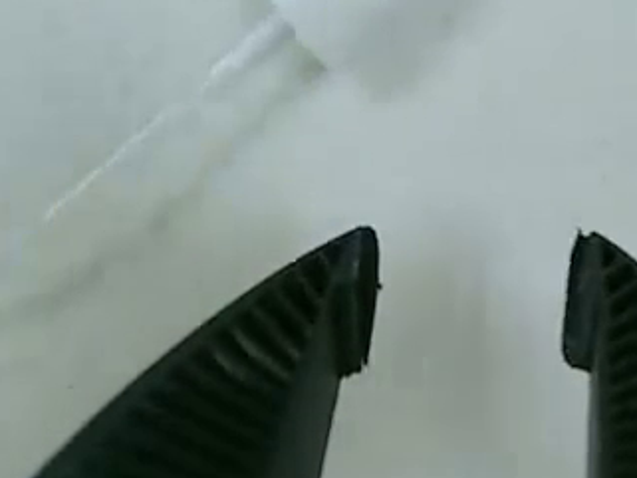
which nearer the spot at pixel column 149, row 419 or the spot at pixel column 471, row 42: The spot at pixel column 149, row 419
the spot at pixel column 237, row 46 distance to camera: 18.0 cm
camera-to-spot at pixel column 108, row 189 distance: 19.3 cm
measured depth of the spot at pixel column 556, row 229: 17.1 cm
